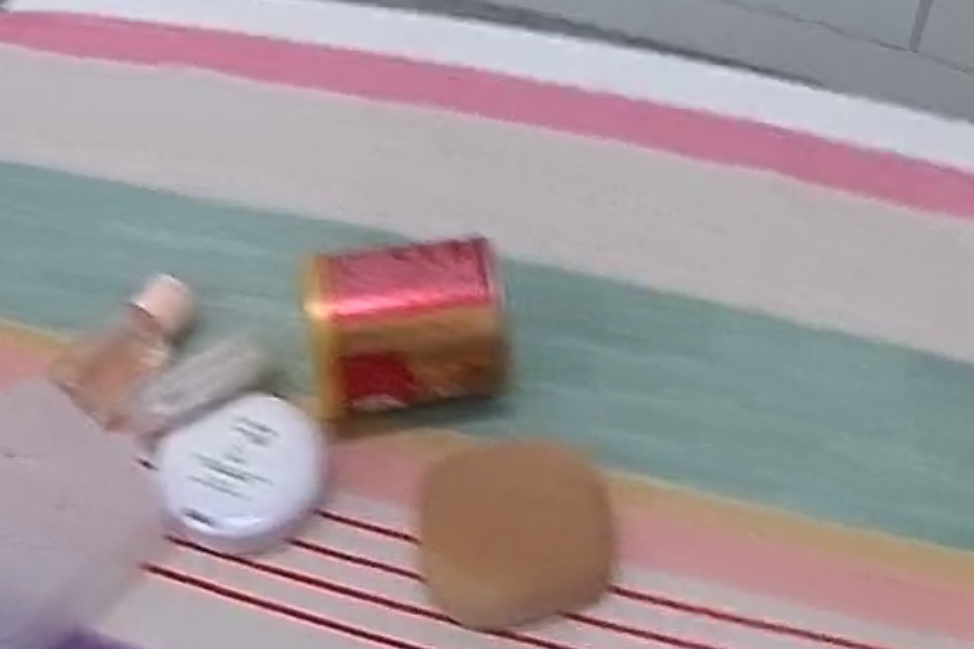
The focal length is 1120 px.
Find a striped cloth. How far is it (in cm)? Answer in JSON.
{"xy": [599, 335], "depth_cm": 41.0}
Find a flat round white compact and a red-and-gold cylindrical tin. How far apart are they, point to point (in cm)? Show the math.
Flat round white compact: pixel (241, 472), depth ≈ 35.8 cm
Red-and-gold cylindrical tin: pixel (407, 329), depth ≈ 35.4 cm
Gap in the image plane ≈ 7.1 cm
Depth gap = 35.8 - 35.4 = 0.4 cm
Total distance = sqrt(gap in the image plane^2 + depth gap^2) = sqrt(7.1^2 + 0.4^2) = 7.1 cm
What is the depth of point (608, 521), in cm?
34.4
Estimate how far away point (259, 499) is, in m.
0.351
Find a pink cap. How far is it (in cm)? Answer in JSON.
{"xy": [165, 300], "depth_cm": 39.9}
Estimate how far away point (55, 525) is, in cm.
33.7
